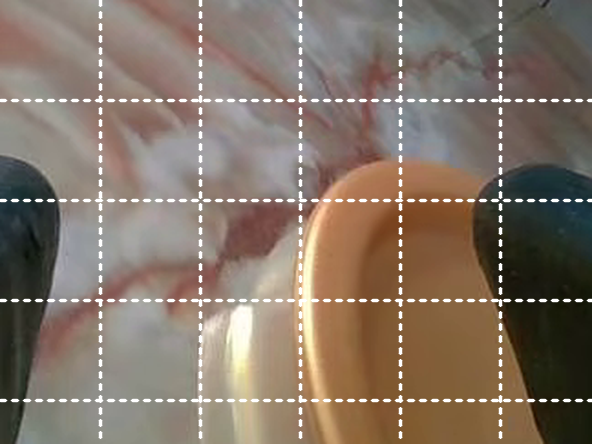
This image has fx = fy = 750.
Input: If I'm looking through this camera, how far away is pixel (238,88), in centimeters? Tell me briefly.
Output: Maybe 26.8 cm.
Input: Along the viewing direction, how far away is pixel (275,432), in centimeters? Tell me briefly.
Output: Looks like 12.0 cm.
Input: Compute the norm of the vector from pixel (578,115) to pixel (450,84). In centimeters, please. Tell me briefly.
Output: About 20.0 cm apart.
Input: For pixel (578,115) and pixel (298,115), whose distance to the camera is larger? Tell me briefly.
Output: Pixel (578,115).
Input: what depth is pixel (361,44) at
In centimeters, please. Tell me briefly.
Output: 38.0 cm, roughly.
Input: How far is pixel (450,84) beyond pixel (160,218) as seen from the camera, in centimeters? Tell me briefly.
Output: About 23.7 cm further away.
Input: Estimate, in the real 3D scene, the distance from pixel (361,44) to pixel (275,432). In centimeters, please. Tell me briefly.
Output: About 29.0 cm, straight-line.
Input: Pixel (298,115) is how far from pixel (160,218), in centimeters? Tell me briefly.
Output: Close to 10.7 cm.
